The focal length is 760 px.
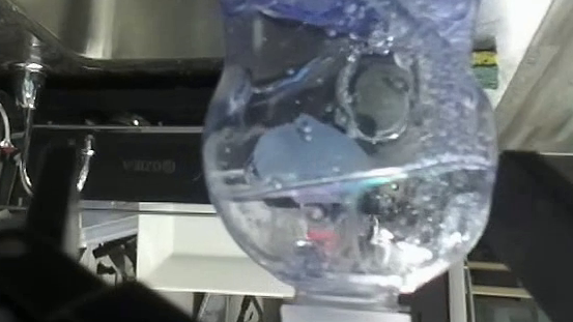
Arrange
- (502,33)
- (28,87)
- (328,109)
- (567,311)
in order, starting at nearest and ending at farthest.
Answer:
(567,311)
(328,109)
(502,33)
(28,87)

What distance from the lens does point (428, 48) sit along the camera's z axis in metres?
0.190

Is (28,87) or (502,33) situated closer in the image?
(502,33)

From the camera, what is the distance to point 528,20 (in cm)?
70.4

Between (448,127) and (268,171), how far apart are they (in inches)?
1.64

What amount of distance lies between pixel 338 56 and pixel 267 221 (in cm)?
4.3

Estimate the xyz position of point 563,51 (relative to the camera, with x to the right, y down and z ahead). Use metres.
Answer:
(1.277, -0.529, 3.835)

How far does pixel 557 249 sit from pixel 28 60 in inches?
30.46

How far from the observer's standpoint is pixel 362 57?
18.7 cm

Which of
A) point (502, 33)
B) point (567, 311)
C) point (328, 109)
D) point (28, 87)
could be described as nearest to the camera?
point (567, 311)

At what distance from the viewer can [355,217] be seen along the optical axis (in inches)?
7.17

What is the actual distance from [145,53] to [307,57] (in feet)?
2.370

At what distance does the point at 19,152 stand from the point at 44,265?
2.619 ft

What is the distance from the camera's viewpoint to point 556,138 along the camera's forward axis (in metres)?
5.323

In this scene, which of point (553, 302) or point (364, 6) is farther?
point (364, 6)

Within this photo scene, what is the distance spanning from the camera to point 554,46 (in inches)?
149.75

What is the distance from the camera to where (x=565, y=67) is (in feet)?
13.289

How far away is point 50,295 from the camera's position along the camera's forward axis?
101 mm

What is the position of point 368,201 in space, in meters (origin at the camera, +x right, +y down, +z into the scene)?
(0.018, 0.009, 0.181)

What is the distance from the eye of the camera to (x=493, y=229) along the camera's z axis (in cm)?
17.3

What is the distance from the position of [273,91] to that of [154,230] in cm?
69.3

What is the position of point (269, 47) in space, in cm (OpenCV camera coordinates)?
(-0.4, -2.9, 19.1)
